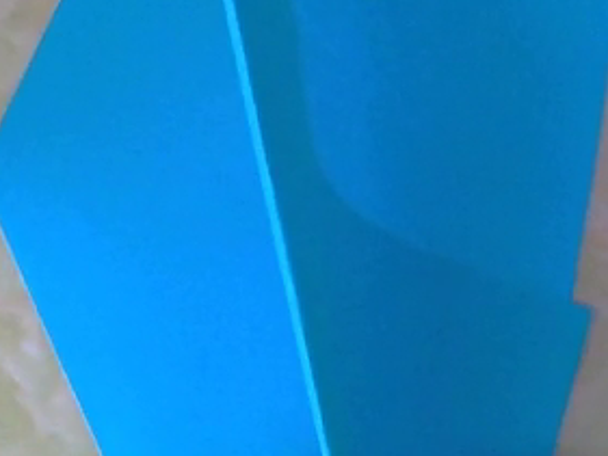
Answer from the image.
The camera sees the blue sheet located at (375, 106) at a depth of 0.137 m.
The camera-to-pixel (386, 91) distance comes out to 0.138 m.
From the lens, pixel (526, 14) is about 0.140 m away.
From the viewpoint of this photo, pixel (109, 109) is 0.147 m away.
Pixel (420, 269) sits 0.126 m from the camera.
